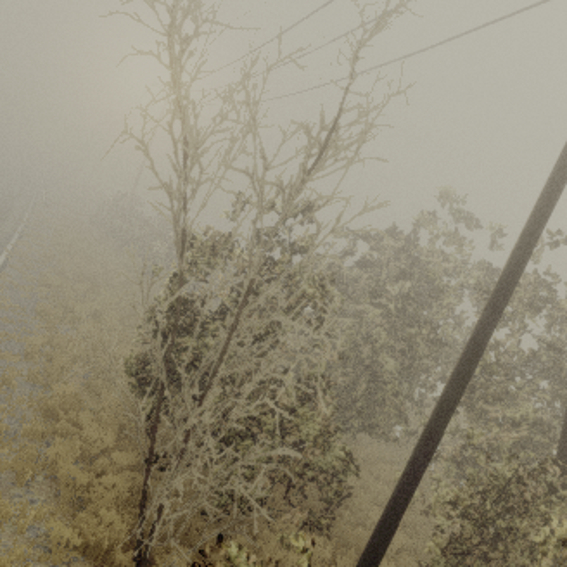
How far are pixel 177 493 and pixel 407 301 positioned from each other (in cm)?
684

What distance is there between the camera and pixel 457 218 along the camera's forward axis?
16262 mm

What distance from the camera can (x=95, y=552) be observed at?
8195 millimetres

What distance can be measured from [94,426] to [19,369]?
3519 millimetres

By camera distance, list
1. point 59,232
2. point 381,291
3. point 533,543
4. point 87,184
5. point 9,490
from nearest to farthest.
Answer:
point 533,543 → point 9,490 → point 381,291 → point 59,232 → point 87,184

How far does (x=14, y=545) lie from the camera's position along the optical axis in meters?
7.59

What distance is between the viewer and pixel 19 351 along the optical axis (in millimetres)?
14651

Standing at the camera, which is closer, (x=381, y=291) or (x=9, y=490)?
(x=9, y=490)

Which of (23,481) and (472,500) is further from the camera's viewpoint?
(23,481)

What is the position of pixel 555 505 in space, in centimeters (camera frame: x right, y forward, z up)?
(402, 804, -329)

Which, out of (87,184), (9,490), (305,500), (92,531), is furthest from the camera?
(87,184)

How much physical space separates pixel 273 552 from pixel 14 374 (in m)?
7.20

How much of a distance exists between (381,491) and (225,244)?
735cm

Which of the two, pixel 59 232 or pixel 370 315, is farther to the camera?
pixel 59 232

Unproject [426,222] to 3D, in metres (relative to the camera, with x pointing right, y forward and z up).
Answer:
(3.87, 14.97, 1.64)

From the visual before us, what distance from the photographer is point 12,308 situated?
58.6 ft

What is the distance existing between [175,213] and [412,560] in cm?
824

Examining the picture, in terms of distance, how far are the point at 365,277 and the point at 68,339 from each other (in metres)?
8.61

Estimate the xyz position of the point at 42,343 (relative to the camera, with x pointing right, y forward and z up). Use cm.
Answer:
(-683, 1574, -172)

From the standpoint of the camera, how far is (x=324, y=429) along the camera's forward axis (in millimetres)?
10454

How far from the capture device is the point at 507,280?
7.32m

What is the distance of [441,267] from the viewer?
40.8 feet

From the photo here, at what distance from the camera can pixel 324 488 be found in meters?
10.9
